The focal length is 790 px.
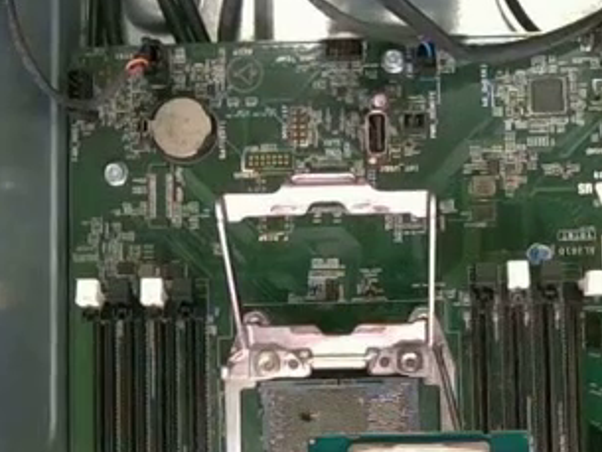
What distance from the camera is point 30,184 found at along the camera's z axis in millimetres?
253

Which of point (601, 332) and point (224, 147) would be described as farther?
point (224, 147)

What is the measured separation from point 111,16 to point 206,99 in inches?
2.07

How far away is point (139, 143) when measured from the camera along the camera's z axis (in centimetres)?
27.1

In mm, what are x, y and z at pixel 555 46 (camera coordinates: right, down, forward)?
(85, -60, 253)

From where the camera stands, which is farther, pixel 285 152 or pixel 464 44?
pixel 285 152

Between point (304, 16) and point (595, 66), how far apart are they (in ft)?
0.337

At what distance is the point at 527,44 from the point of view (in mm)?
252

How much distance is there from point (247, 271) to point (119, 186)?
0.171ft

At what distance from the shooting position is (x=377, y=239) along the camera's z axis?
0.260 metres

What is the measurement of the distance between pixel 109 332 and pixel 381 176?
0.103 meters

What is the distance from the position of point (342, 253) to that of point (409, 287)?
2.5 centimetres

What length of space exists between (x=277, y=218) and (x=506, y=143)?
0.264 feet

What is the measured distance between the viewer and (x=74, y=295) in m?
0.269

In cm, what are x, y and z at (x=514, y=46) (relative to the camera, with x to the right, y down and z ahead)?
(7.0, -5.9, 25.1)

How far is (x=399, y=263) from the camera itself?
0.258 meters

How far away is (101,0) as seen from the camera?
0.290 metres

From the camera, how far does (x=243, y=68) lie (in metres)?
0.269

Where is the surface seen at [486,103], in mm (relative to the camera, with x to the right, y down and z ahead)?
(62, -41, 259)

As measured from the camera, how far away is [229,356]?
0.261 metres

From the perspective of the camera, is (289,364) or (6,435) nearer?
(6,435)
